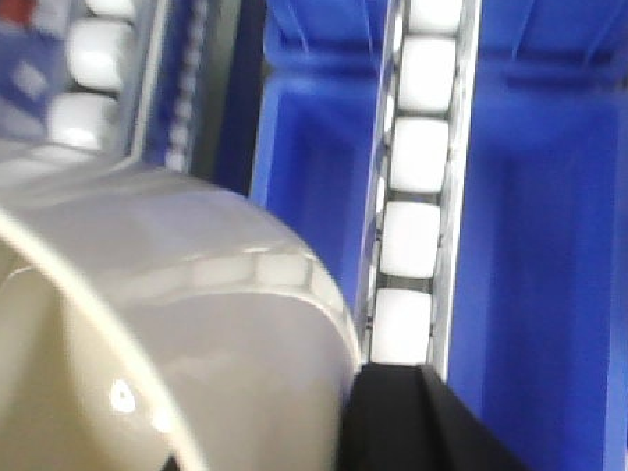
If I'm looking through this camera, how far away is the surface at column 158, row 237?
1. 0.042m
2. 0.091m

2

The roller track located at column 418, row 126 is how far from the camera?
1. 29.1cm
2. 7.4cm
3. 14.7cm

1

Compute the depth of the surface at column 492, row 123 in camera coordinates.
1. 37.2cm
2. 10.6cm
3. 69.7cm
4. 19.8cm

3

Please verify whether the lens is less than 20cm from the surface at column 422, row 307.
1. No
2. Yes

1

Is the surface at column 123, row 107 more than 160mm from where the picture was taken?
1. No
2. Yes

2

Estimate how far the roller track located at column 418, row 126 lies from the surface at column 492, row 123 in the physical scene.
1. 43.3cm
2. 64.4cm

1

